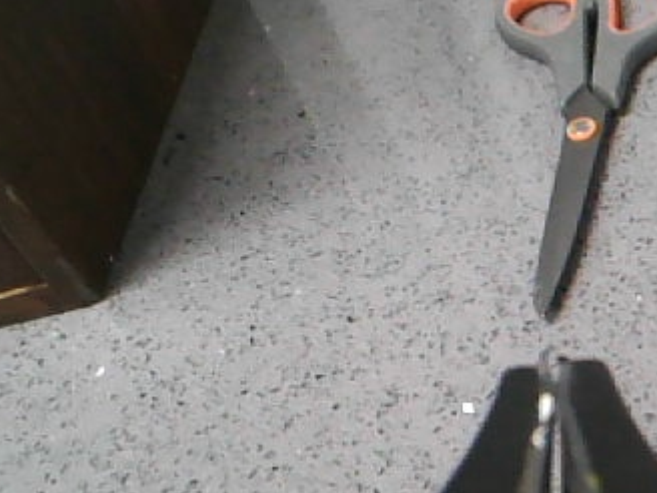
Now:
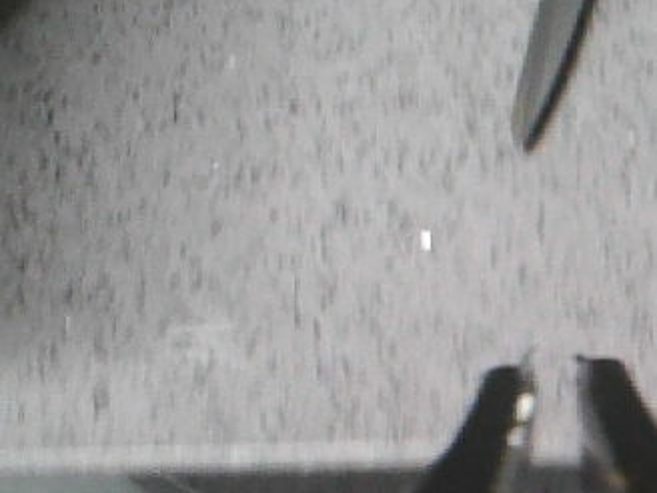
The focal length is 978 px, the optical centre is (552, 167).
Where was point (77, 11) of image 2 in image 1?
[170, 273]
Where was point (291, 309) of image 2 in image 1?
[353, 482]
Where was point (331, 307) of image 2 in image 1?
[388, 475]
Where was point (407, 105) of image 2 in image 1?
[445, 301]
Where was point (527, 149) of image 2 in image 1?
[549, 319]
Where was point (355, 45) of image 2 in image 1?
[399, 262]
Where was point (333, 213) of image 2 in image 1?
[387, 396]
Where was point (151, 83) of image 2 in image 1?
[231, 318]
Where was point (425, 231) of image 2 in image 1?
[466, 399]
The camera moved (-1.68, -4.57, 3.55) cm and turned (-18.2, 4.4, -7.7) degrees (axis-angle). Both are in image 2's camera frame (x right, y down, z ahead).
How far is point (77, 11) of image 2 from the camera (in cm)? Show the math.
Same point in image 1: (170, 273)
Lens distortion: small
With the camera's turn undone = (170, 273) rotated by (18.2, -4.4, 7.7) degrees = (79, -104)
Shift in y = -104 - 11 = -115 px
Pixels from centre = -104 - 167 = -271 px
Depth = (focal length * move down - pixels from centre * move ahead) / shift = (978 * (-4.57) - (-271) * 3.55) / (-115) = (-4469.46 - (-962.05)) / (-115) = -3507.41 / (-115) = 30.5 cm
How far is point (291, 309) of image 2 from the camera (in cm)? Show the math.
Same point in image 1: (353, 482)
Lens distortion: small
With the camera's turn undone = (353, 482) rotated by (18.2, -4.4, 7.7) degrees = (265, 131)
Shift in y = 131 - 309 = -178 px
Pixels from centre = 131 - 167 = -36 px
Depth = (focal length * move down - pixels from centre * move ahead) / shift = (978 * (-4.57) - (-36) * 3.55) / (-178) = (-4469.46 - (-127.8)) / (-178) = -4341.66 / (-178) = 24.4 cm
